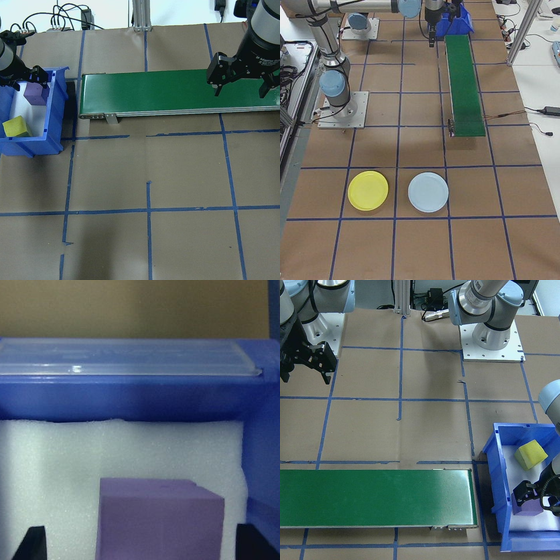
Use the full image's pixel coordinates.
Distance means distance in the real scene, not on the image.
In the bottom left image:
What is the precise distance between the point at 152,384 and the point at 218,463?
75 mm

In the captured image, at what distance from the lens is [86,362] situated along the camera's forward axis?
0.172 meters

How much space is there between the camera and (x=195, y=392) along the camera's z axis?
183mm

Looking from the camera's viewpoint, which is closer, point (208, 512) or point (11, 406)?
point (208, 512)

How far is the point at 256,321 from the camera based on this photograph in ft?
0.829

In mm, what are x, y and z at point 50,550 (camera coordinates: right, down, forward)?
(-57, 84, 195)

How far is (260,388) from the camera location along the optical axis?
0.600 feet

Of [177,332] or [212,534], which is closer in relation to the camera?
[212,534]

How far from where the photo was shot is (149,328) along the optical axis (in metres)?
0.242

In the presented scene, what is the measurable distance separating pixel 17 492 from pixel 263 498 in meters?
0.153

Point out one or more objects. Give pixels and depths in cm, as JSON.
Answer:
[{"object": "purple block", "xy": [159, 530], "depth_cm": 14.5}]

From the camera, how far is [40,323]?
23.1cm

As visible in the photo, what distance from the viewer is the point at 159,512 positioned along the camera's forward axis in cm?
14.6

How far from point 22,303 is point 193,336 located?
0.134m

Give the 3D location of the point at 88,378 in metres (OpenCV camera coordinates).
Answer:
(-0.028, -0.023, 0.168)

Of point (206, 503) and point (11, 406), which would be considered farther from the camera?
point (11, 406)

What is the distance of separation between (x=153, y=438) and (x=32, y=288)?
0.483ft

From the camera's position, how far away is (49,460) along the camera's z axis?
0.198 meters
